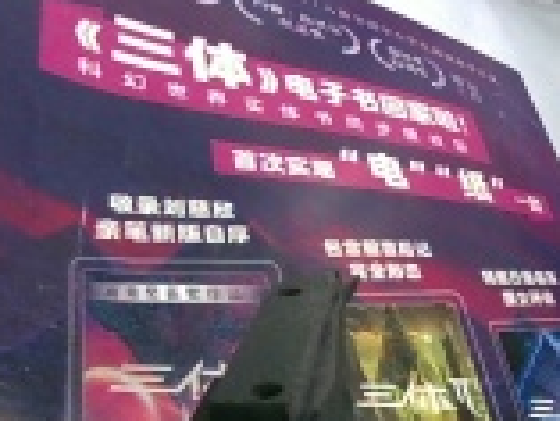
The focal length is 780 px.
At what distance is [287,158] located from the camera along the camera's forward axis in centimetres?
18.4

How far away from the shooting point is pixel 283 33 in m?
0.219

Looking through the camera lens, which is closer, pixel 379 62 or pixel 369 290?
pixel 369 290

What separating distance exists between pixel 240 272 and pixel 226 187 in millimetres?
22

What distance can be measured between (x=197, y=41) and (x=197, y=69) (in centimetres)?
1.1

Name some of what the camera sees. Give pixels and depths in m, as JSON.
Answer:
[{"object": "purple cover", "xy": [255, 205], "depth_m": 0.169}]

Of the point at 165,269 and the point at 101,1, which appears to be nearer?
the point at 165,269

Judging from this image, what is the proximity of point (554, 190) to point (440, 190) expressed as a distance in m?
0.053

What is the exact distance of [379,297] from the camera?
0.167 metres

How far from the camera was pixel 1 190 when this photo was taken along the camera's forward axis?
14.2 cm

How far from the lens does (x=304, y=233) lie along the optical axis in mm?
170

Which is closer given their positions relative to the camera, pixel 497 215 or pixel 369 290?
pixel 369 290

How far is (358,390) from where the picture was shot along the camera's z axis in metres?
0.148

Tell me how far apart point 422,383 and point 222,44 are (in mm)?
99

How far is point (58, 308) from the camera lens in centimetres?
13.2

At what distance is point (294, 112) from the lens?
0.648 feet

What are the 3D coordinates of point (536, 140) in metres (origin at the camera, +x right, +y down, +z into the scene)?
(0.086, -0.024, 0.251)

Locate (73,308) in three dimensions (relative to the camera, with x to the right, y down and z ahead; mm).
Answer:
(-33, 16, 133)
